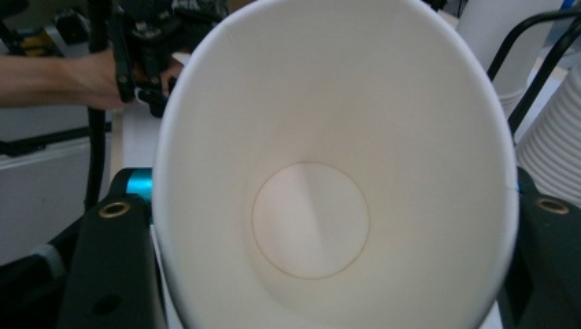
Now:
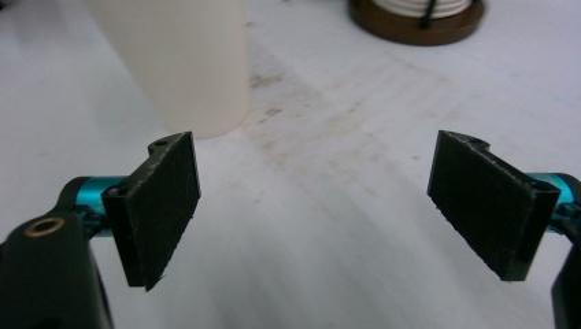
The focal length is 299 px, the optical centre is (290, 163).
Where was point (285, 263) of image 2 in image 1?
out of view
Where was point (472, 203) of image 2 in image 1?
on the gripper
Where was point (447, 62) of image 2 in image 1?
out of view
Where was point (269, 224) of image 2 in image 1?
out of view
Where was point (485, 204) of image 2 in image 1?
on the gripper
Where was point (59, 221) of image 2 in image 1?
on the gripper
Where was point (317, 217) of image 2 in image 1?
out of view
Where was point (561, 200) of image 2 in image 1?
on the gripper
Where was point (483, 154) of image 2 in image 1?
on the gripper
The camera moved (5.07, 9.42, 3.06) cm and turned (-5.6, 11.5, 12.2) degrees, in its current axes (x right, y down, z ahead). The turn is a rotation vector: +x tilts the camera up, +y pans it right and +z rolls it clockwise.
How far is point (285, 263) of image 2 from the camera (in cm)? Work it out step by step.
Same point in image 1: out of view, so can't triangulate
Estimated depth ≈ 12.3 cm
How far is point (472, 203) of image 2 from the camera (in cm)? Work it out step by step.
Same point in image 1: it moves with the camera, so can't triangulate
Estimated depth ≈ 8.5 cm
